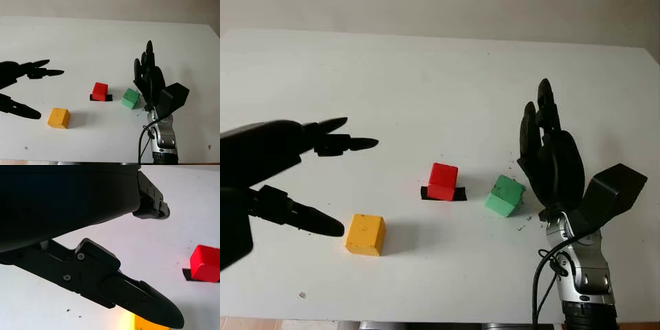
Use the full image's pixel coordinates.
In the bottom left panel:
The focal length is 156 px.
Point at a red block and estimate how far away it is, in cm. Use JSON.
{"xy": [208, 264], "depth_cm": 25.7}
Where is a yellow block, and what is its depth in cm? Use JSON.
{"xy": [150, 329], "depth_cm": 18.1}
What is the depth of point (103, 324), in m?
0.227
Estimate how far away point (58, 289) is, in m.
0.256
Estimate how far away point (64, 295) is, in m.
0.250
